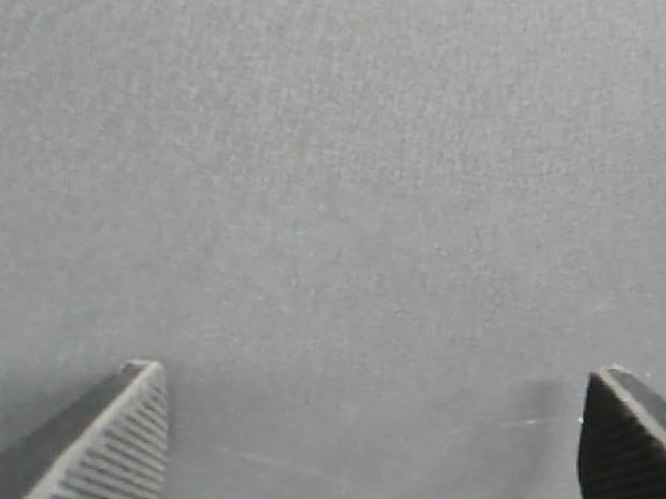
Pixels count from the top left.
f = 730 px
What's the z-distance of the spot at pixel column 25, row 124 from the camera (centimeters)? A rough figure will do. Around 11 cm
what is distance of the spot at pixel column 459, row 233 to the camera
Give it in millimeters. Around 131 mm
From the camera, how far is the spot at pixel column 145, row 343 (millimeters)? Around 123 mm
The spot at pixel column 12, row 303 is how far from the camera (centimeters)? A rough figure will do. Around 12 cm
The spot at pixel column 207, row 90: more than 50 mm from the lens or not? Yes
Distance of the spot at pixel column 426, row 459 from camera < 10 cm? No
